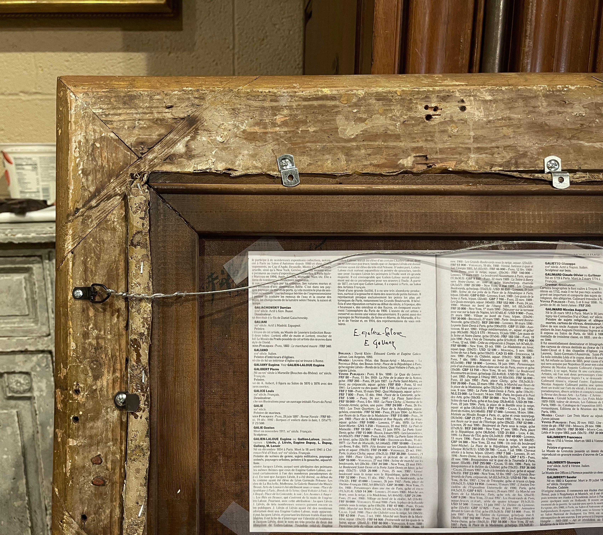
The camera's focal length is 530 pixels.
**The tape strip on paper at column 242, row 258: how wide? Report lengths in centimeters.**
approx. 1.9 centimeters

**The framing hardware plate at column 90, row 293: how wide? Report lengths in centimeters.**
approx. 1.3 centimeters

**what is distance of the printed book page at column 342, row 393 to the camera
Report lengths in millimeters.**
approx. 399 millimeters

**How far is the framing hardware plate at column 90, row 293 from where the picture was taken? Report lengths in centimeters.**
approx. 39.5 centimeters

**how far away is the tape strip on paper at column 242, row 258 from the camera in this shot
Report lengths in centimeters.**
approx. 40.4 centimeters

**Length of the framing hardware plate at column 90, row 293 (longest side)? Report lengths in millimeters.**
approx. 29 millimeters

